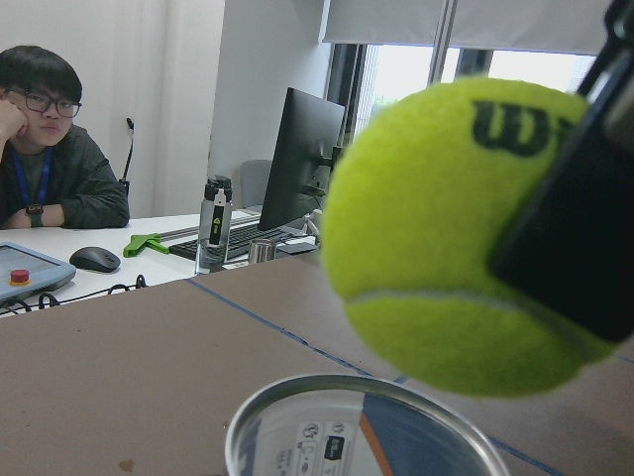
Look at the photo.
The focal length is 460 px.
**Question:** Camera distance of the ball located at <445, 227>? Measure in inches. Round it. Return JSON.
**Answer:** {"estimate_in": 3}

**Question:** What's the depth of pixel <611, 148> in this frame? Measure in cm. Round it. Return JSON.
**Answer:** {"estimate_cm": 7}

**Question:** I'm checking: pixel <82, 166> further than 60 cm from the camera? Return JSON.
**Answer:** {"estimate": true}

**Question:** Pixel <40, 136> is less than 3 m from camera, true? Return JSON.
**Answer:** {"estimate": true}

